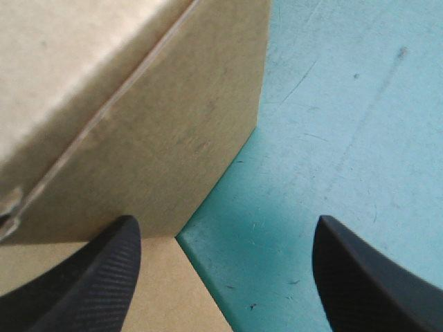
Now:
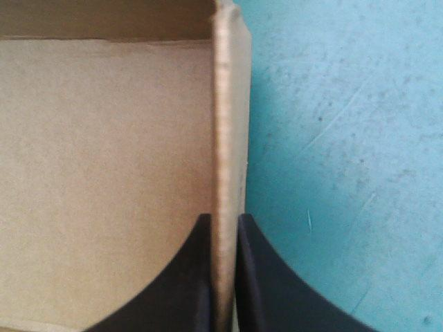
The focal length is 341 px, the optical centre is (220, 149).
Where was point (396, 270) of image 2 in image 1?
[337, 45]
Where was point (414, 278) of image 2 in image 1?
[349, 50]
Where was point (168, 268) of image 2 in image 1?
on the gripper
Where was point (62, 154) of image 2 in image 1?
out of view
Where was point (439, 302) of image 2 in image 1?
[364, 65]
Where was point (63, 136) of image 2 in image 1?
out of view
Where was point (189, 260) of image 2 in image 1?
on the gripper
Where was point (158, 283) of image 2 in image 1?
on the gripper
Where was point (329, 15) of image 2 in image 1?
out of view
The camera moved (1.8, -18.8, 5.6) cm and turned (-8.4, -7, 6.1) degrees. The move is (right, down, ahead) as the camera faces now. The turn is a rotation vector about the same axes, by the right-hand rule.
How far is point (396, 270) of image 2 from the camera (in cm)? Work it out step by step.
Same point in image 1: (337, 45)
Lens distortion: small
Corrected for the turn = (337, 45) rotated by (8.4, 7, -6.1) degrees = (379, -36)
Disparity in y = -36 − 270 = -306 px
Pixels from centre = -36 − 149 = -185 px
Depth = (focal length × move down − pixels from centre × move ahead) / disparity = (341 × (-18.8) − (-185) × 5.6) / (-306) = (-6410.8 − (-1036)) / (-306) = -5374.8 / (-306) = 17.6 cm
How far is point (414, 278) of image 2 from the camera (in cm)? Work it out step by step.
Same point in image 1: (349, 50)
Lens distortion: small
Corrected for the turn = (349, 50) rotated by (8.4, 7, -6.1) degrees = (393, -32)
Disparity in y = -32 − 278 = -310 px
Pixels from centre = -32 − 149 = -181 px
Depth = (focal length × move down − pixels from centre × move ahead) / disparity = (341 × (-18.8) − (-181) × 5.6) / (-310) = (-6410.8 − (-1013.6)) / (-310) = -5397.2 / (-310) = 17.4 cm
